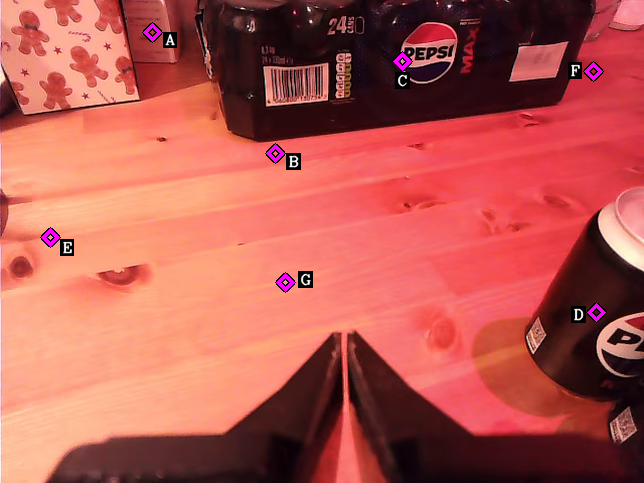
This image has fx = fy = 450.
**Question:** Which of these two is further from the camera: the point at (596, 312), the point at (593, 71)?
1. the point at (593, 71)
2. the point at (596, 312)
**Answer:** 1.

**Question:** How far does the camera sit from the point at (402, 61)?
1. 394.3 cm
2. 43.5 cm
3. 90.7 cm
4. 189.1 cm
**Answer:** 2.

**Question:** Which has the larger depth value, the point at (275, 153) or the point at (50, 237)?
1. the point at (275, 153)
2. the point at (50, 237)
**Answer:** 1.

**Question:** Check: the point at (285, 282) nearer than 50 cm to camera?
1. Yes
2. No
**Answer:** 1.

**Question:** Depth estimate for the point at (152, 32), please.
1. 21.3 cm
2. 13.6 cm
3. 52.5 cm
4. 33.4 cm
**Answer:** 3.

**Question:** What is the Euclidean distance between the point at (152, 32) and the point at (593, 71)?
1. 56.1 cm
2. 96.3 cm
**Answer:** 1.

